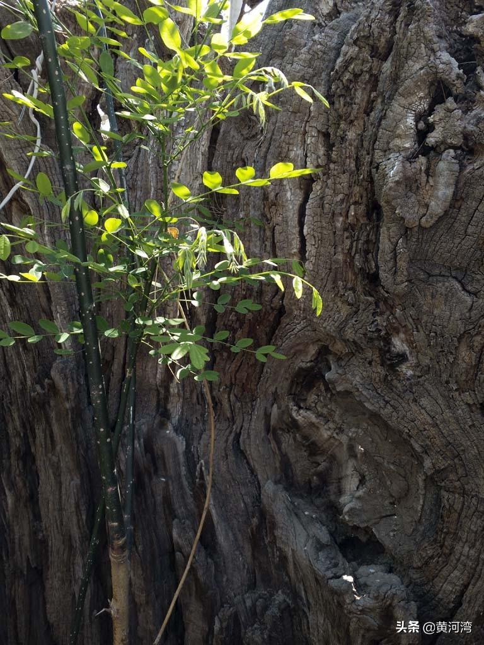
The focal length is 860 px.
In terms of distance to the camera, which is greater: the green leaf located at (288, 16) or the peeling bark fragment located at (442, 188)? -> the peeling bark fragment
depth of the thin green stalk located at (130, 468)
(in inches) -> 45.7 inches
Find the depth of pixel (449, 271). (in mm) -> 1121 millimetres
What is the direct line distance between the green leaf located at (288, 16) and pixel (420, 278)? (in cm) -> 40.0 centimetres
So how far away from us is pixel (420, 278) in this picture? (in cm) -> 113.0 centimetres
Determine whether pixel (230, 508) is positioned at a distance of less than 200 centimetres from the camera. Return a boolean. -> true
